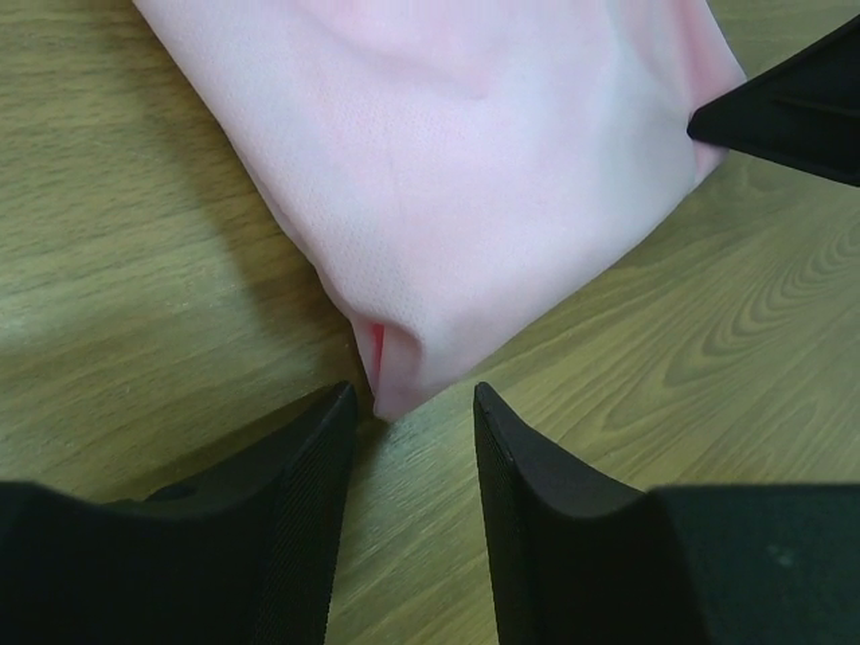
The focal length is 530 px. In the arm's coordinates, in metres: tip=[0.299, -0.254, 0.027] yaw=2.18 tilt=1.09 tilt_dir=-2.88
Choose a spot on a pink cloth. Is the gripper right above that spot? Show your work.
Pink cloth: at (461, 157)
Going straight down, the gripper lands at: (411, 395)
Error right in the picture: about 0.015 m
Error up in the picture: about 0.072 m
Picture right, in the arm's axes = (cos(yaw), sin(yaw)) = (cos(2.18), sin(2.18)) = (-0.572, 0.820)
Picture up, in the arm's axes = (-sin(yaw), cos(yaw)) = (-0.820, -0.572)
Move = error right * picture right + error up * picture up = 0.015 * (-0.572, 0.820) + 0.072 * (-0.820, -0.572) = (-0.068, -0.029) m
New position = tip + move = (0.299, -0.254) + (-0.068, -0.029) = (0.231, -0.283) m
Length of the move = sqrt((-0.068)^2 + (-0.029)^2) = 0.074 m
Lined up (within 0.02 m)? 0.074 >= 0.02, so no
